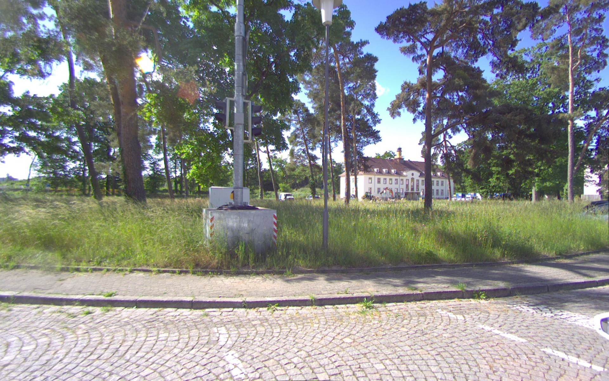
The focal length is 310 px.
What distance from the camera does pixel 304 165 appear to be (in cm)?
6355

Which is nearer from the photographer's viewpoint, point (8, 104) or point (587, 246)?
point (587, 246)

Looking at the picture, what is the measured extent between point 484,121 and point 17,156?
2276 centimetres

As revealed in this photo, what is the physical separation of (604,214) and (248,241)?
1214cm

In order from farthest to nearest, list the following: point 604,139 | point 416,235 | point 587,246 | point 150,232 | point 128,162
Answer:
1. point 604,139
2. point 128,162
3. point 587,246
4. point 416,235
5. point 150,232

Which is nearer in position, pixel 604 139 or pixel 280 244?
pixel 280 244

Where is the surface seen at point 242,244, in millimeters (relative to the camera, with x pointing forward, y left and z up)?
(6433, 1323, -1027)

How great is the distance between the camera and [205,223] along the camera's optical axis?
6112 millimetres

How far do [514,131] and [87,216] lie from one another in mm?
15913

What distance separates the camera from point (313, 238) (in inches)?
266

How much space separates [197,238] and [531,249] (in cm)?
771

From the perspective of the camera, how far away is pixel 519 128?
1526 centimetres

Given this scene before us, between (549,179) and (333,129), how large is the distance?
37.4 meters

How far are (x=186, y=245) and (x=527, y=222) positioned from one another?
9.04 m

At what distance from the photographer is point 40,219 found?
22.5ft

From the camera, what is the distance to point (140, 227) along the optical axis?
709 centimetres

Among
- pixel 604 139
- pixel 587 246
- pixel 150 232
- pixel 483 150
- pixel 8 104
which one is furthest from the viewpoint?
pixel 604 139

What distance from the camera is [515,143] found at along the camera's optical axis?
1415 cm

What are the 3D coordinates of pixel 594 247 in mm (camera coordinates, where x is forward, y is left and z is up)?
(8555, -7874, -1442)

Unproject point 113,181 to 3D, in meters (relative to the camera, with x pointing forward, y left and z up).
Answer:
(78.21, 48.42, 2.75)

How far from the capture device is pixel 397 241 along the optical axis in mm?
7034

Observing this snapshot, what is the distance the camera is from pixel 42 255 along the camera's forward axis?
6.20 meters
